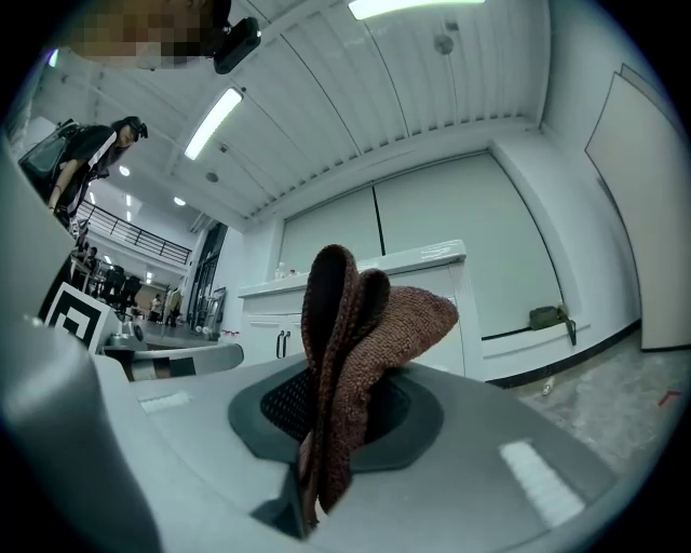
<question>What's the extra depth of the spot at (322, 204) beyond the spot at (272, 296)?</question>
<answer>Roughly 1.91 m farther from the camera.</answer>
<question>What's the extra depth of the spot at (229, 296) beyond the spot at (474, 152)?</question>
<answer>Roughly 1.26 m farther from the camera.</answer>
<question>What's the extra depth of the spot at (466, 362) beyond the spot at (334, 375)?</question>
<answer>Roughly 0.24 m farther from the camera.</answer>
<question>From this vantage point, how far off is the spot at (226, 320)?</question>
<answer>Close to 2.63 m.</answer>
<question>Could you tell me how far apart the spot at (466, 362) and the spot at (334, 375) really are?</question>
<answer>~0.43 m</answer>
